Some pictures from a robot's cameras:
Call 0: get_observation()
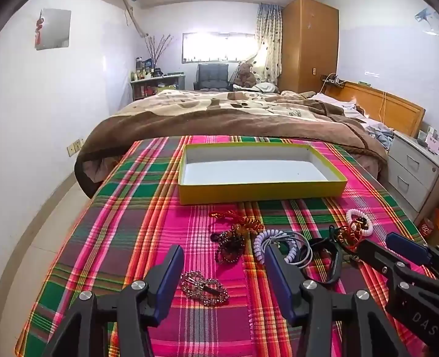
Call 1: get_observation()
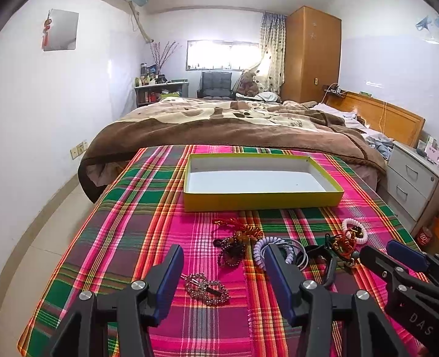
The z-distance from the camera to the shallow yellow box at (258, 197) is 27 cm.
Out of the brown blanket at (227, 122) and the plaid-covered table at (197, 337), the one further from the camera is the brown blanket.
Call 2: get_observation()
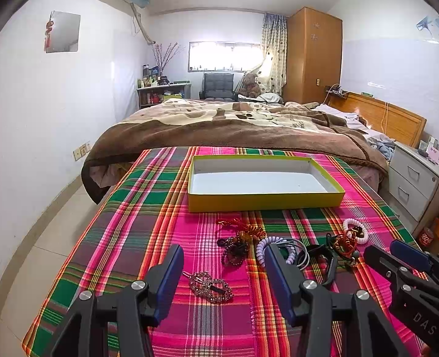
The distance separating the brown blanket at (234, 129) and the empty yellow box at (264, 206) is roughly 70 cm.
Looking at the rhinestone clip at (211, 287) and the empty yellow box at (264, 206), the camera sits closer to the rhinestone clip.
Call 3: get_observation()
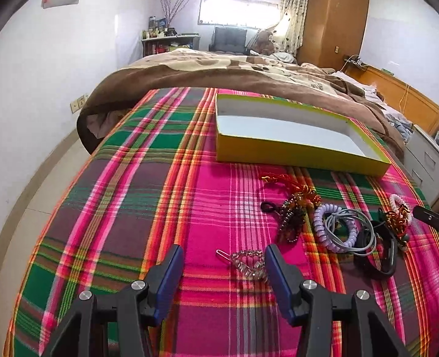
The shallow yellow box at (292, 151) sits 20 cm from the camera.
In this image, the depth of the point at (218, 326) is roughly 9 cm.
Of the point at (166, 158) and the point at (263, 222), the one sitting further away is the point at (166, 158).
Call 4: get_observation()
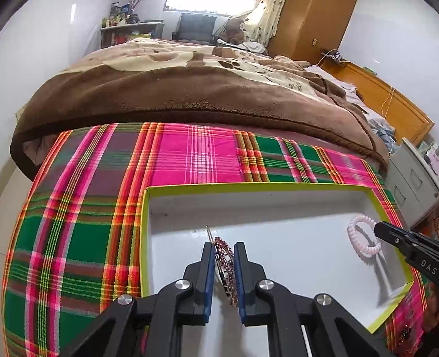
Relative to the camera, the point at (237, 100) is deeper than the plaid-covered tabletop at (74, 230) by 42 cm.
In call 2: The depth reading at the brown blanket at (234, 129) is 92 cm.
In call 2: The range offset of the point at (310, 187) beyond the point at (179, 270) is 26 cm.
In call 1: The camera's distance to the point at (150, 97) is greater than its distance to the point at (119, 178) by 215 cm.
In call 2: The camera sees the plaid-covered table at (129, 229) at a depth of 25 cm.
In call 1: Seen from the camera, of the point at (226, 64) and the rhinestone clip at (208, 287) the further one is the point at (226, 64).
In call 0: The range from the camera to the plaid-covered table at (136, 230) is 22 cm.
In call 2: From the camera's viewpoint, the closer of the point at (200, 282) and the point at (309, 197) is the point at (200, 282).
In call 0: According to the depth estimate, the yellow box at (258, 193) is 26 cm from the camera.
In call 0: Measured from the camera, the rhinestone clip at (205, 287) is 16 cm away.
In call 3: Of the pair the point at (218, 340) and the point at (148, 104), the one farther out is the point at (148, 104).
